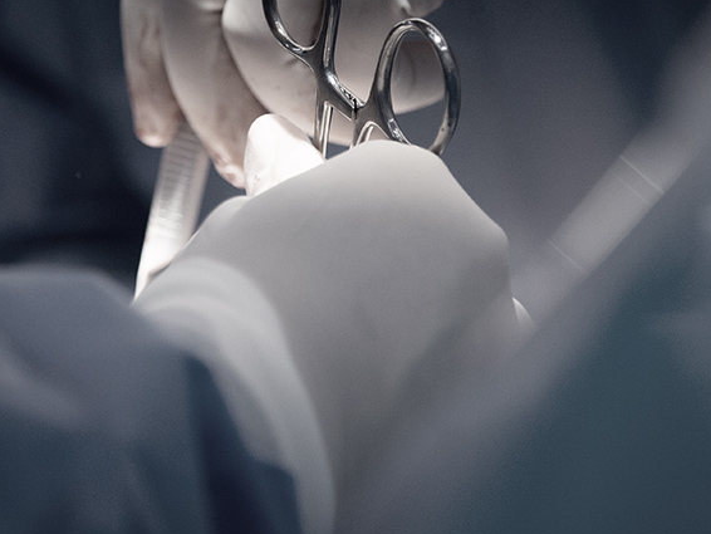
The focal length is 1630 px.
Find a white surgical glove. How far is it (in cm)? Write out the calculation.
Position in the image: (339, 307)
Edge pixels: (234, 412), (460, 186)
Span in the image = sqrt((460 - 234)^2 + (412 - 186)^2) = 320 px
Physical span: about 8.8 cm
Depth = focal length * physical span / span in the image = 1630 * 8.8 / 320 = 44.8 cm
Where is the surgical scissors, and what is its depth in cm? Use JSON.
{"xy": [325, 49], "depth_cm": 58.6}
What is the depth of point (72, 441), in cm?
37.1
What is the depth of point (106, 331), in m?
0.393
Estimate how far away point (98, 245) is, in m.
0.749
